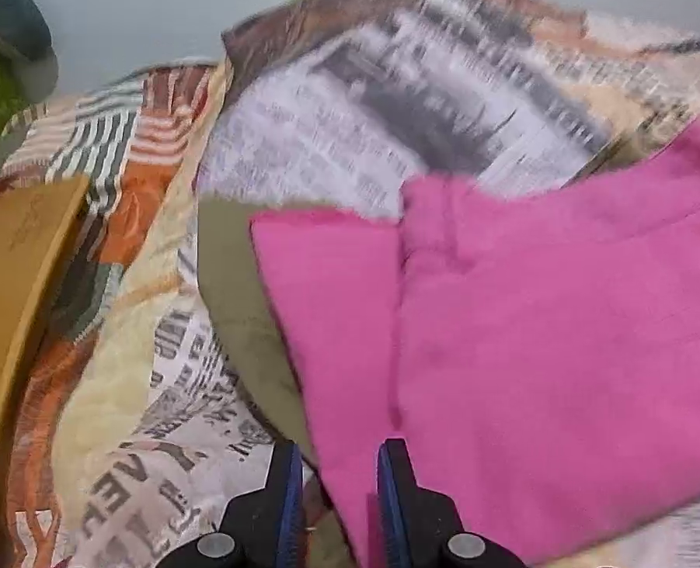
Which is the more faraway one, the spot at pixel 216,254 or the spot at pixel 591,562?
the spot at pixel 216,254
